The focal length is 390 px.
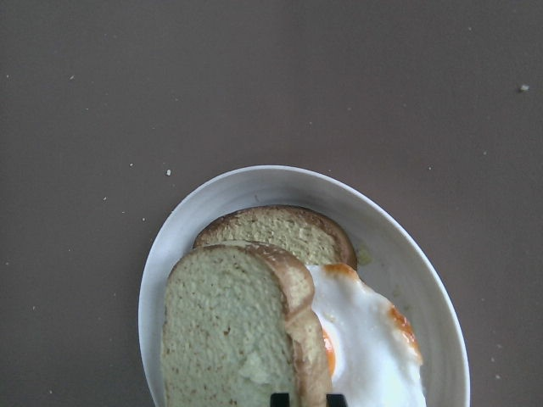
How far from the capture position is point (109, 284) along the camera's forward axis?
0.323 m

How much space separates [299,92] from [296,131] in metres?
0.022

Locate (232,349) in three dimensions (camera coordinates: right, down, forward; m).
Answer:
(-0.019, 0.071, 0.188)

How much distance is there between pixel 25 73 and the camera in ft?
1.238

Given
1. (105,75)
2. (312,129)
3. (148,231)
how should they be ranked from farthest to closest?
(105,75)
(148,231)
(312,129)

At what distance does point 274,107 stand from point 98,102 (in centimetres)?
16.9

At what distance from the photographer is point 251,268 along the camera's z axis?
0.601 feet

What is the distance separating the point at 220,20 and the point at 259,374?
21.5cm

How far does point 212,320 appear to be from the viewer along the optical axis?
0.199 metres

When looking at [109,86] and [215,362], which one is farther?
[109,86]

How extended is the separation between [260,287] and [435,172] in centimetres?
10.3

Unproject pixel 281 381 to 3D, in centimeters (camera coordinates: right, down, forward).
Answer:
(0.4, 7.7, 16.8)

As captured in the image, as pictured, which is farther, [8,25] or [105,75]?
[8,25]

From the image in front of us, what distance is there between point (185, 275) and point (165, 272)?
48mm

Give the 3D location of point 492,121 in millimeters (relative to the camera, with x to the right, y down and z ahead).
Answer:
(102, -37, 181)

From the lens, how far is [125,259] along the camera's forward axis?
312mm

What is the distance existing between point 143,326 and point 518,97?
252mm

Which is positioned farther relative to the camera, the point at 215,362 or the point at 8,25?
the point at 8,25

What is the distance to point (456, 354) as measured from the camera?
17.8 cm

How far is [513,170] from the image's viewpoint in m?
0.177

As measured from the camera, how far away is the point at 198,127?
27.0 centimetres

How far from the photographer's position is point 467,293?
188 mm

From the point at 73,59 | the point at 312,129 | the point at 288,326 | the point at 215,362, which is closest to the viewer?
the point at 288,326
